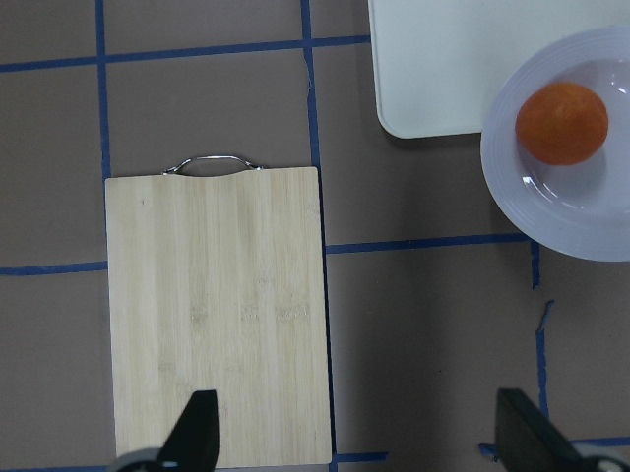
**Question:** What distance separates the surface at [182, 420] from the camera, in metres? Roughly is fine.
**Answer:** I'd estimate 0.13 m.

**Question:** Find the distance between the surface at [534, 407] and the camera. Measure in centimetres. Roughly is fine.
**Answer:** Roughly 13 cm.

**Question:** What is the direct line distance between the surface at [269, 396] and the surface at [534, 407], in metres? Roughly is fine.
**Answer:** Roughly 0.42 m in a straight line.

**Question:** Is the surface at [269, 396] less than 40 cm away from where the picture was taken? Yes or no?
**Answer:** no

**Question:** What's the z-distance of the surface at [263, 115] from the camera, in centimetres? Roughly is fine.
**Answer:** Around 52 cm.

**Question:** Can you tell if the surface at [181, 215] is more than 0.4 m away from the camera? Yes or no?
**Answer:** yes

